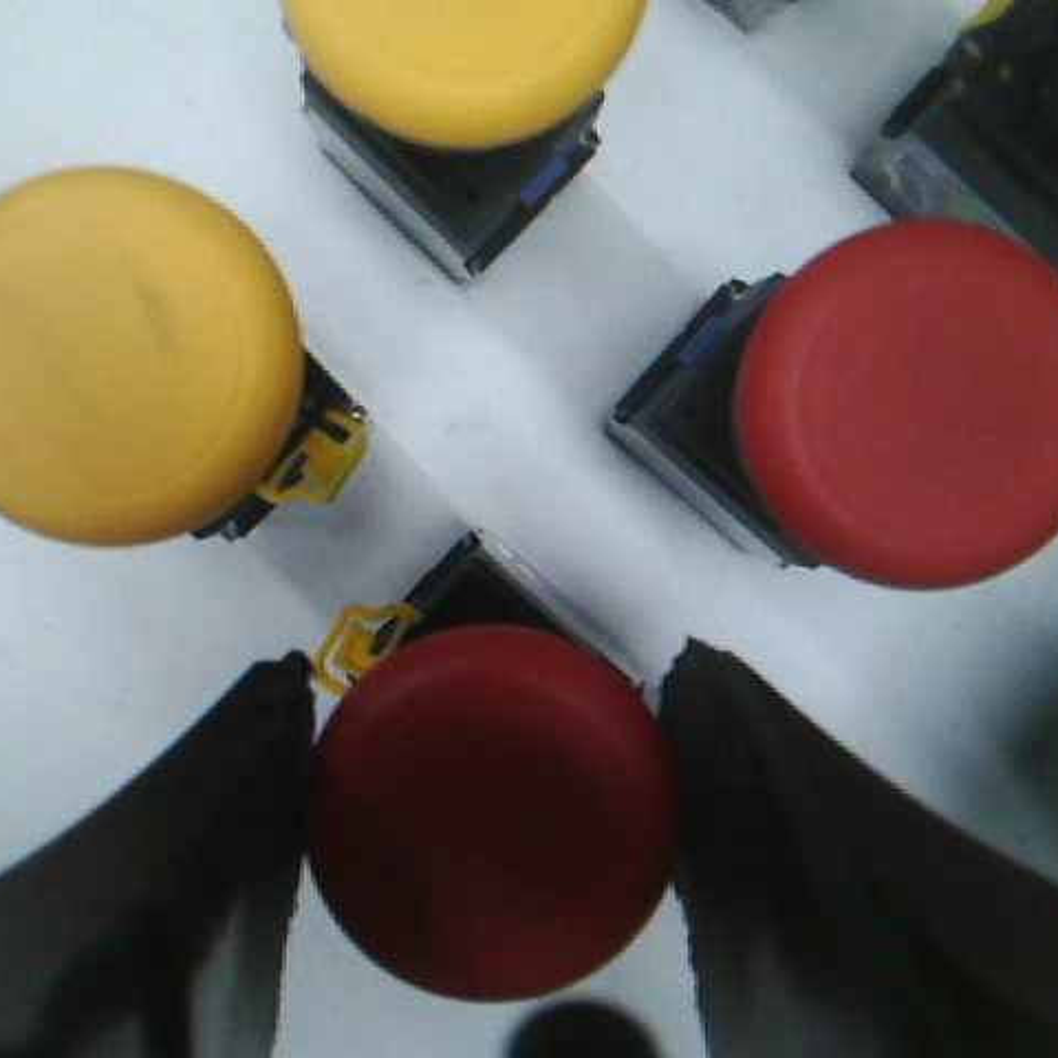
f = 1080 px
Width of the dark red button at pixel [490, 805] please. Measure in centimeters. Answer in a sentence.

My estimate is 3.8 cm.

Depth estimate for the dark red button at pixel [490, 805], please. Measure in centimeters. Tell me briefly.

10.9 cm, roughly.

